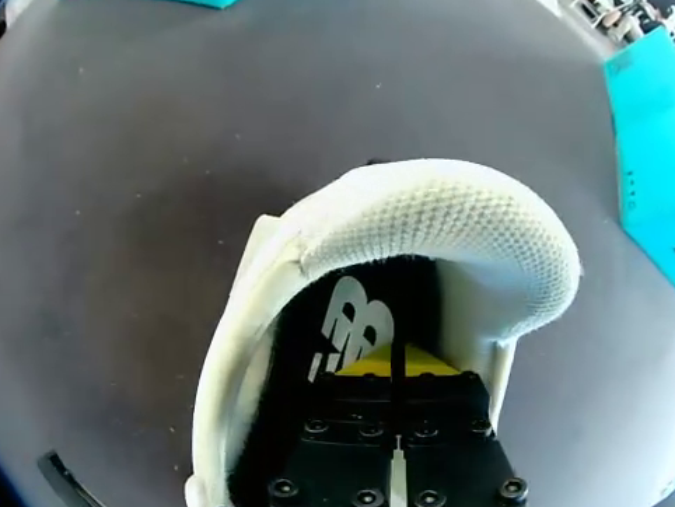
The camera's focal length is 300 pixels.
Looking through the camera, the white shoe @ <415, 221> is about 5.2 centimeters away.
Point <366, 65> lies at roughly 16.8 centimeters from the camera.
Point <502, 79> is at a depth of 18.8 centimeters.
